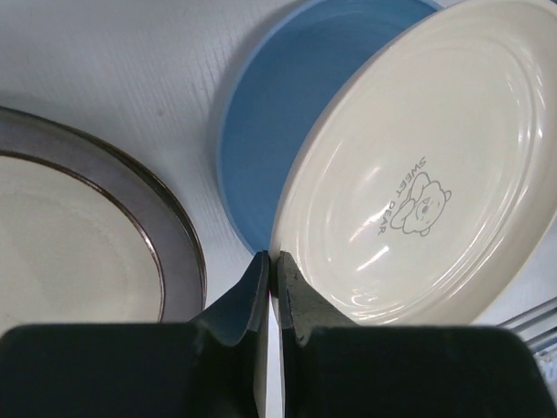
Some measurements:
> The surface at column 486, row 36 vs the surface at column 151, row 126, which is nearer the lens?
The surface at column 486, row 36
> I want to know how far the surface at column 311, row 19 is from the camera. (in inches)
8.2 inches
> How far does the surface at column 18, row 33 lie from the point of view of this shot, in inches?
7.3 inches
> what depth is the surface at column 16, row 22 at
(in inches)
7.3 inches
> Would the surface at column 317, row 323 be farther from the viewpoint than the surface at column 381, row 139?
No
